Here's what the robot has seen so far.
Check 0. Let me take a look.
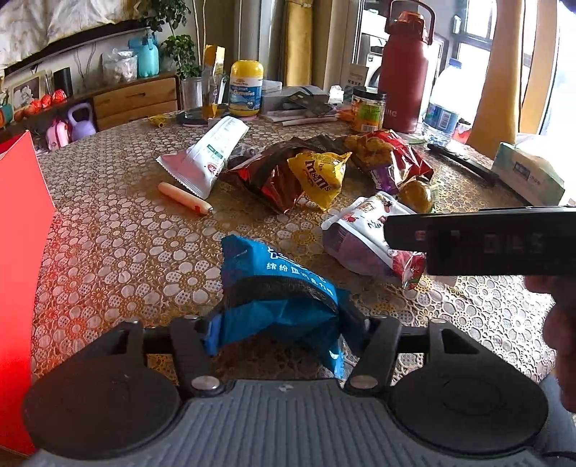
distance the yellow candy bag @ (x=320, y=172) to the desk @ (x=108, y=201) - 23 cm
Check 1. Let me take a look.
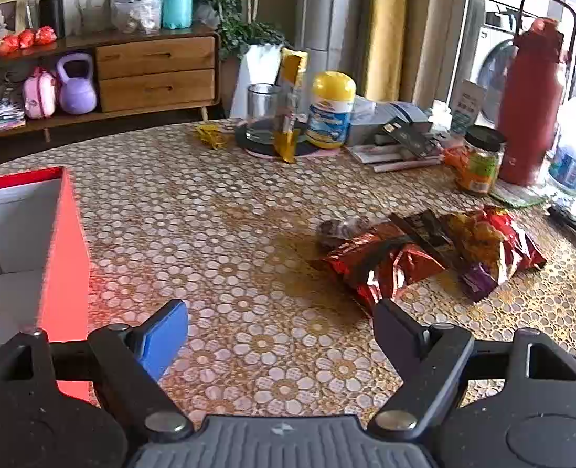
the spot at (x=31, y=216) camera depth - 30 cm
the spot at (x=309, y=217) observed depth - 44 cm
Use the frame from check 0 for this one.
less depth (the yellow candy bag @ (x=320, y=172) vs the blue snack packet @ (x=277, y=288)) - The blue snack packet
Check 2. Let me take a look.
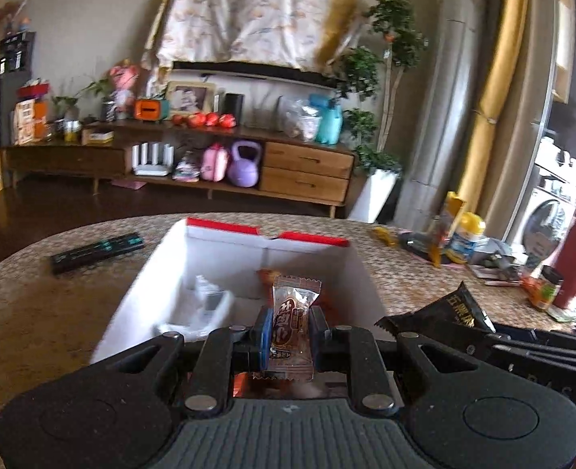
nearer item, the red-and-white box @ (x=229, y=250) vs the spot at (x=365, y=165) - The red-and-white box @ (x=229, y=250)
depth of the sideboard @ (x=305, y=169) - 166 cm
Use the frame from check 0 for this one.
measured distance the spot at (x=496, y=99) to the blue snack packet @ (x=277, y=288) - 88 cm
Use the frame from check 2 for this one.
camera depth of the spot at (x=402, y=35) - 140 cm
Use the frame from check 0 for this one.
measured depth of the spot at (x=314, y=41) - 127 cm
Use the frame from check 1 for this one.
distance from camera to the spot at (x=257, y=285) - 35 cm
